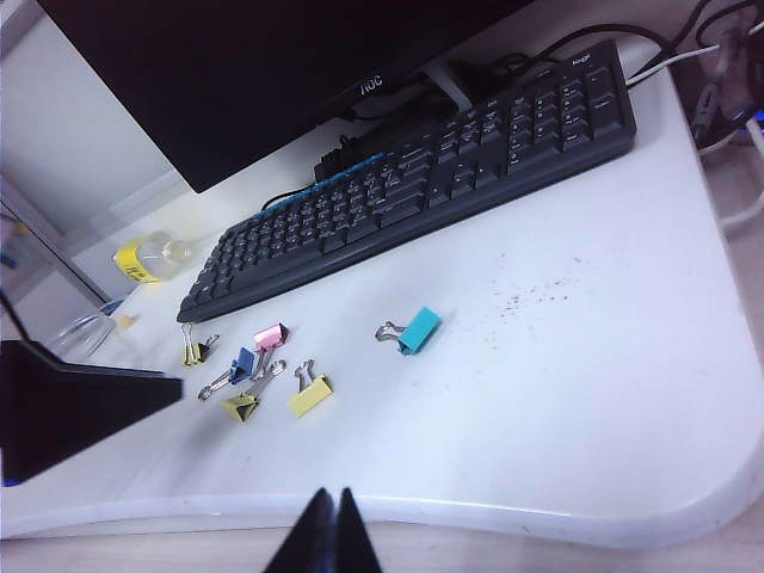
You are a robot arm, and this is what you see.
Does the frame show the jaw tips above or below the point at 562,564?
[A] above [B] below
[A]
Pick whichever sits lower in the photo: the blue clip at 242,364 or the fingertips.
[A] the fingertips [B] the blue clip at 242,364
[A]
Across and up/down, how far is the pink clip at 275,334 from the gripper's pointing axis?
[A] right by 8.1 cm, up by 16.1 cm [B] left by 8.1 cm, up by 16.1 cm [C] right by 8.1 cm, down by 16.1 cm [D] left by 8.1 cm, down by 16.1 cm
[D]
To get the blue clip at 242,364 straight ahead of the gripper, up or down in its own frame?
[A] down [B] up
[A]
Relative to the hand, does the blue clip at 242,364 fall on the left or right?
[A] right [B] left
[B]
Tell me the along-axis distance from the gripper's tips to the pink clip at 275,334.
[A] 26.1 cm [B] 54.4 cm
[A]
